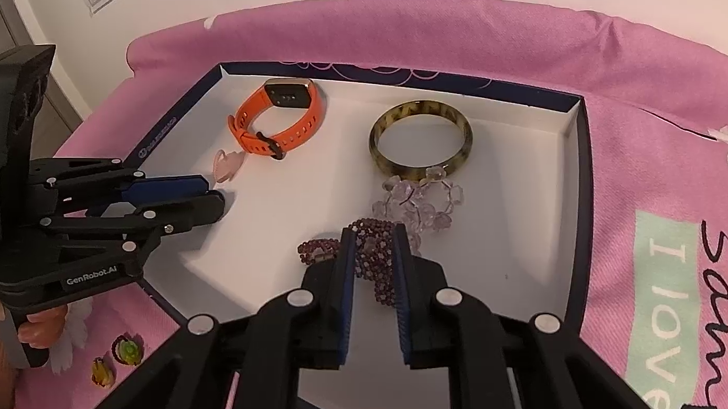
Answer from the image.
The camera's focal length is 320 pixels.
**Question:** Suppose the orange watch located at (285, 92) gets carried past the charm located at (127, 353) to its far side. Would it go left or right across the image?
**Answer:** left

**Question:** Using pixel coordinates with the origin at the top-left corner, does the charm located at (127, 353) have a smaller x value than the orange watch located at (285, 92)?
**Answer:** yes

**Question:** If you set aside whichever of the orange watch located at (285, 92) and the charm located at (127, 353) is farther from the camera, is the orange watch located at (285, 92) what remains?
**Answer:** no

